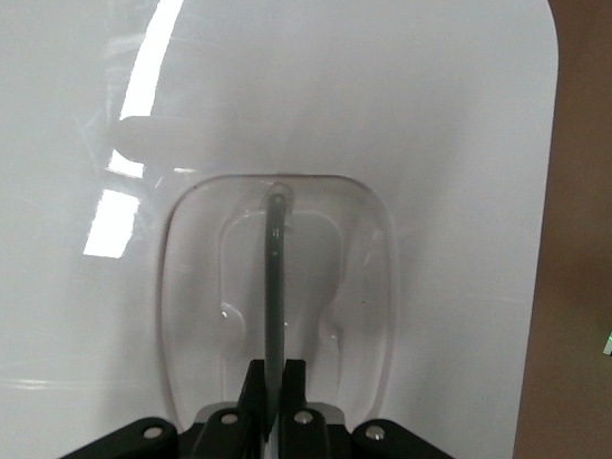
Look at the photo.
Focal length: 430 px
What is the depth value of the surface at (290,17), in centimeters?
16.9
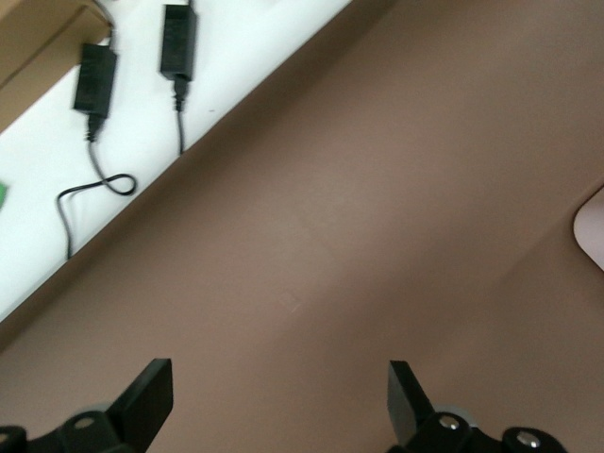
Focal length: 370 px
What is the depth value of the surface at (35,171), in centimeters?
55.9
